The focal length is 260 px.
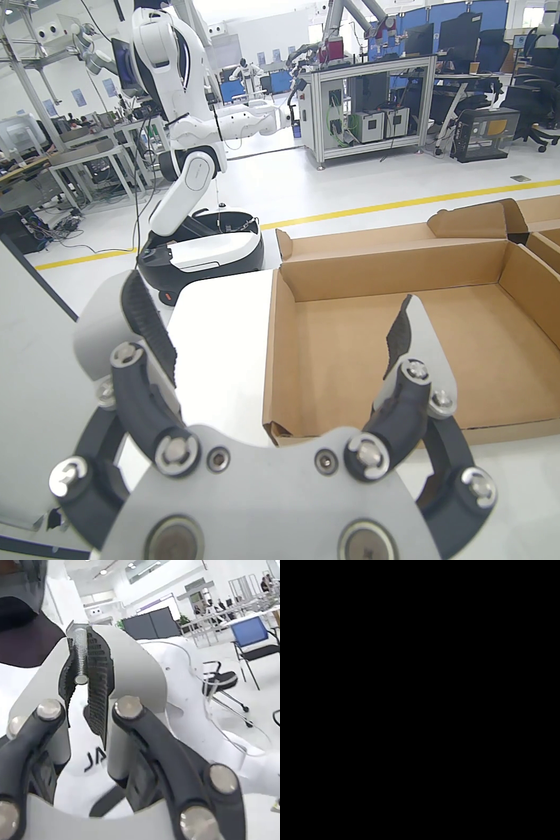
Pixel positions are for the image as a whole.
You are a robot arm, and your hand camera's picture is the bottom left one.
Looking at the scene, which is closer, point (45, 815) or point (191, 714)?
point (45, 815)

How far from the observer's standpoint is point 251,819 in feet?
5.72

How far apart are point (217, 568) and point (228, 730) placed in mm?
5787

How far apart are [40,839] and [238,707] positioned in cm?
335.3

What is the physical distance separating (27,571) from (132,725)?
10.65 inches

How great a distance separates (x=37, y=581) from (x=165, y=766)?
0.959 ft

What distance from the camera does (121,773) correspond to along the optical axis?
0.10 m

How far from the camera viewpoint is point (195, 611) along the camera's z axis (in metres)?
6.34

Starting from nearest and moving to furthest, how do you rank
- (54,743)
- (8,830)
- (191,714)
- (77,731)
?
(8,830)
(54,743)
(77,731)
(191,714)

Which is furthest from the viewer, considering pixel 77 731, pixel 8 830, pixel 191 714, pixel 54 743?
pixel 191 714

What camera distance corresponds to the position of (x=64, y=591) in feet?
15.06

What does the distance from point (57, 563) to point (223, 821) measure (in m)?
5.31

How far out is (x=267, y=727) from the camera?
2.64 m

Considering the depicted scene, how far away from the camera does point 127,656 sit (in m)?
0.10

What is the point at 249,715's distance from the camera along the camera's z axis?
9.918 feet

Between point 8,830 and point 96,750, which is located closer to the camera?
point 8,830

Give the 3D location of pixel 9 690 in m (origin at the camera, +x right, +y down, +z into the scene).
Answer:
(-0.126, -0.008, 0.241)

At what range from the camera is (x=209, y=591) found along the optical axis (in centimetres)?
680.2

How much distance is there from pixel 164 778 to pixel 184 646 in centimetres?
36.4

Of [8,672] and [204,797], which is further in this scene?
[8,672]

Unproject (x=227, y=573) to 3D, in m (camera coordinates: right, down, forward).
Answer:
(2.362, -3.434, 6.961)

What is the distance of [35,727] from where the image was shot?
0.08 m

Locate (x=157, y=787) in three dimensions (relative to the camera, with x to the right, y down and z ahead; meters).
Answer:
(0.004, 0.023, 0.079)
